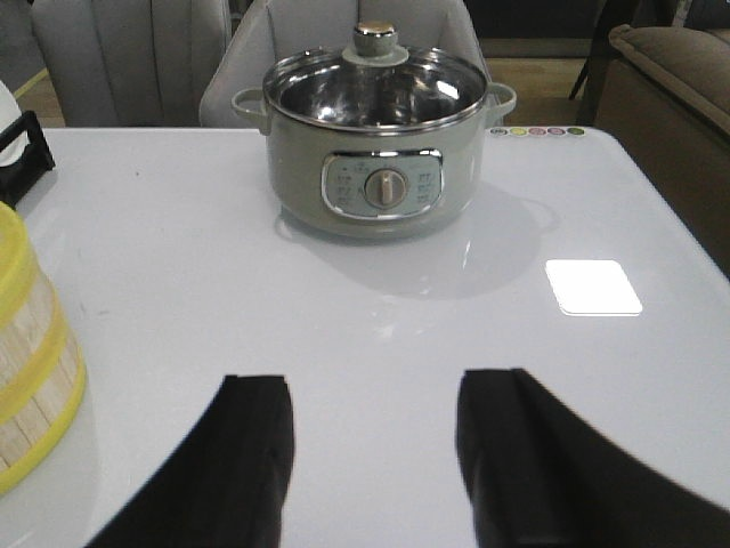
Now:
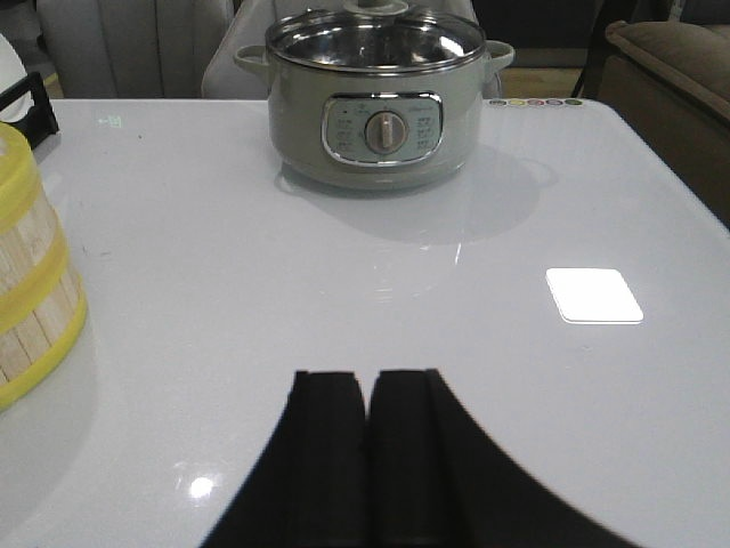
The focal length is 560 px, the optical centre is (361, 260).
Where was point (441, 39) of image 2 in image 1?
[443, 85]
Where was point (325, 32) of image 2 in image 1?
[323, 71]
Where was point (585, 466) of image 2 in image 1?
out of view
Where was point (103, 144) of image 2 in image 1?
[100, 181]
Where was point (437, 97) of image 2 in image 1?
[437, 153]
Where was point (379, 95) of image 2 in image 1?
[379, 153]
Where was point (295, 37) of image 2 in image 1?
[292, 79]
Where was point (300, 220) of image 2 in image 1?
[299, 272]
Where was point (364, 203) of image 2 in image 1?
[364, 252]
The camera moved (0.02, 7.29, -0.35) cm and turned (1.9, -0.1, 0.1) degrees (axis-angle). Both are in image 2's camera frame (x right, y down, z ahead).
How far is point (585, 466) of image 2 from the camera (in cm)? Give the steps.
Match in image 1: out of view, so can't triangulate
Depth ≈ 35.2 cm
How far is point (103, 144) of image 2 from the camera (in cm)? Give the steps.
Match in image 1: (100, 181)
Lens distortion: small
Without the rotation = (100, 181) rotated by (-1.9, 0.1, -0.1) degrees = (102, 200)
Parallax in y = 200 - 144 = 56 px
Pixels from centre = 200 - 260 = -60 px
Depth = (focal length × move down - pixels from centre × move ahead) / parallax = (560 × 7.29 - (-60) × (-0.35)) / 56 = (4082.4 - 21) / 56 = 4061.4 / 56 = 72.5 cm
